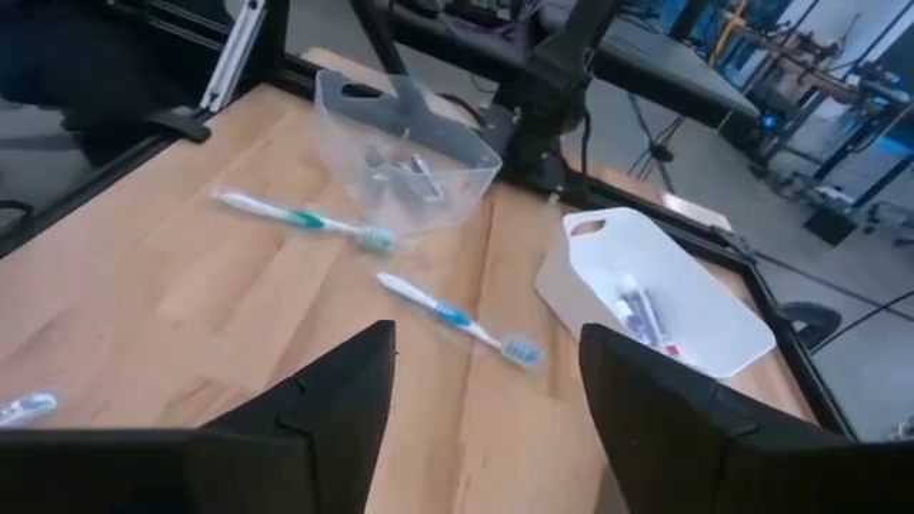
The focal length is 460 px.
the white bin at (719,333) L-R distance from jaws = 25.3 cm to the right.
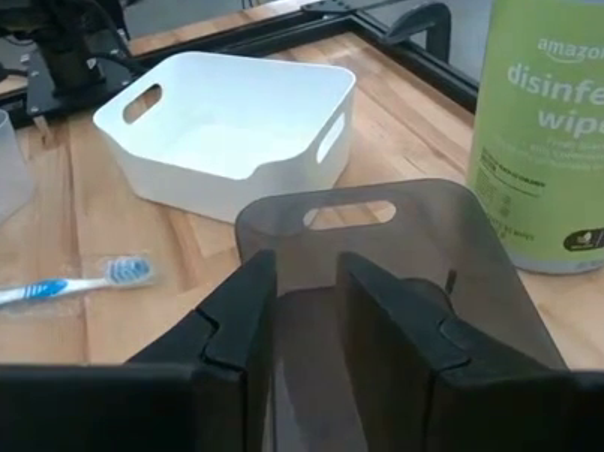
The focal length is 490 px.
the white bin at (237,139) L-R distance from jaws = 4.2 cm to the left.
